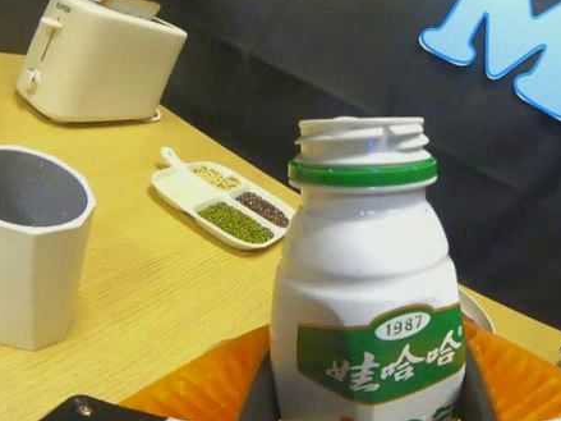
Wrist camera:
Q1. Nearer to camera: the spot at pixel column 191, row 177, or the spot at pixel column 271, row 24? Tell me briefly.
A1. The closer one is the spot at pixel column 191, row 177.

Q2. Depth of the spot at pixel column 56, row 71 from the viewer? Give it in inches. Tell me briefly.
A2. Around 16.8 inches.

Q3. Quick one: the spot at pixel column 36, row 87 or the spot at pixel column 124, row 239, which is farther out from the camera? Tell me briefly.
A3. That would be the spot at pixel column 36, row 87.

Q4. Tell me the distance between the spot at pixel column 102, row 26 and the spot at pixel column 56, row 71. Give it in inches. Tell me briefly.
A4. Around 3.2 inches, point to point.

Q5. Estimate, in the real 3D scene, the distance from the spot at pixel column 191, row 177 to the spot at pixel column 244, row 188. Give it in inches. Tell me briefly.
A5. They're about 2.6 inches apart.

